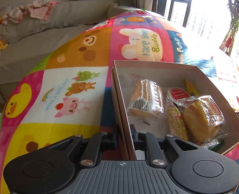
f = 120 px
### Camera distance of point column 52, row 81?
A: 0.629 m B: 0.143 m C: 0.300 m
C

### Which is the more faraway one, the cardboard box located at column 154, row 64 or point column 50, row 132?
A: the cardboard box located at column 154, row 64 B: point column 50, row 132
A

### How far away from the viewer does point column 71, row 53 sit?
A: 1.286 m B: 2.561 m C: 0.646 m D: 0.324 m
D

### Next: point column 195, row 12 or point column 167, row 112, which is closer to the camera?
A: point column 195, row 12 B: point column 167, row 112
B

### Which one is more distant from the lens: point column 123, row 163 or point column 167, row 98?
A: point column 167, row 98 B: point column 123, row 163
A

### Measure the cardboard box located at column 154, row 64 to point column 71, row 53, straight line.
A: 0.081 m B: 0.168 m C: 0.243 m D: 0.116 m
C

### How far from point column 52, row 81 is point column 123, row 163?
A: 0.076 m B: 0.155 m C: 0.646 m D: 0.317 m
D

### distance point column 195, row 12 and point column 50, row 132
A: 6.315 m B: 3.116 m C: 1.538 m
B

